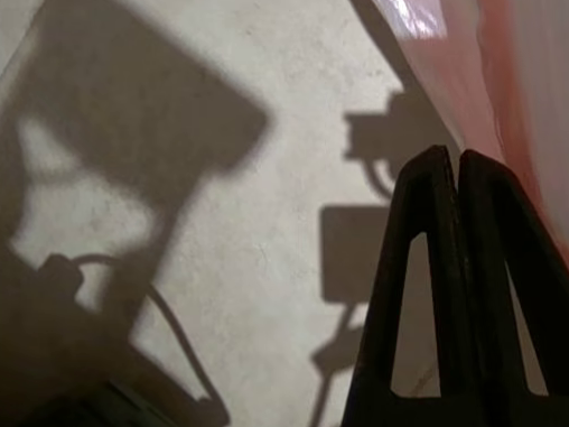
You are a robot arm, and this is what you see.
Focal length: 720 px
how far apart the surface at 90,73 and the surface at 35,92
3.7 centimeters
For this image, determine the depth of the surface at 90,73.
44.5 centimeters
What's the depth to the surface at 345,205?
40.7 centimeters
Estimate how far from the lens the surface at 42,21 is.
45.0 centimeters
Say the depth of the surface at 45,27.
45.0 centimeters
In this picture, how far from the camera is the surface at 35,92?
45.7 centimeters
